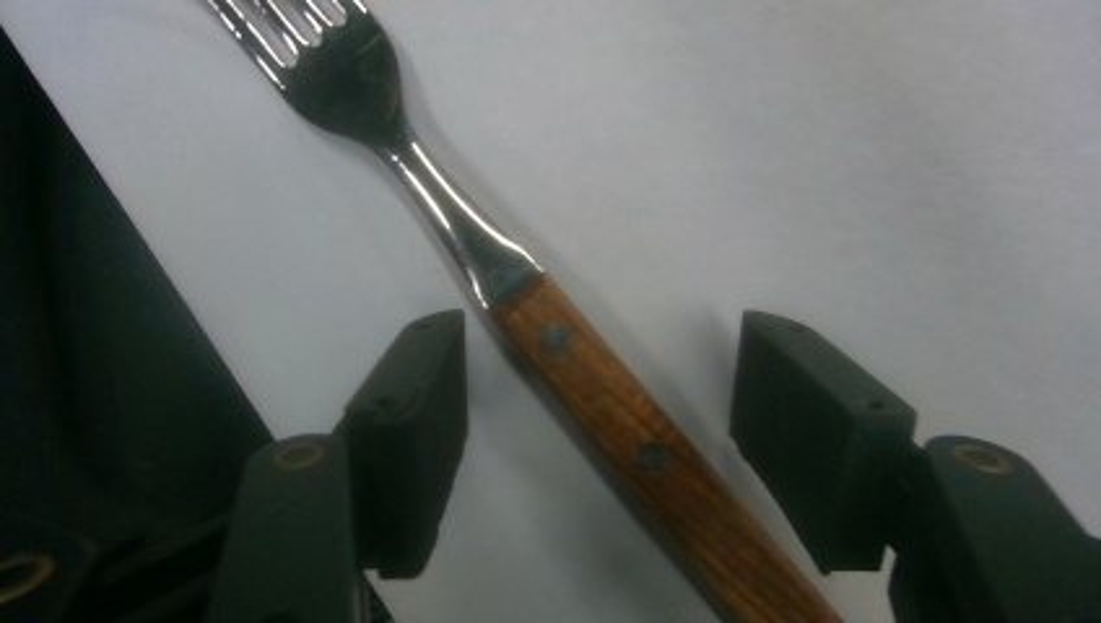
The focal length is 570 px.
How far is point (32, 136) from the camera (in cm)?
12.2
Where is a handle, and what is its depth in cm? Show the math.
Location: (746, 577)
Edge pixels: (634, 491), (689, 444)
Apparent size = √((689 − 634)² + (491 − 444)²) = 72 px
Physical size ≈ 1.2 cm
Depth = focal length × physical size / apparent size = 570 × 1.2 / 72 = 9.5 cm
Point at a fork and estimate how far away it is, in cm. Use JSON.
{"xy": [315, 42], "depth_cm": 11.4}
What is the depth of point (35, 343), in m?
0.124
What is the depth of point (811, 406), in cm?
7.3
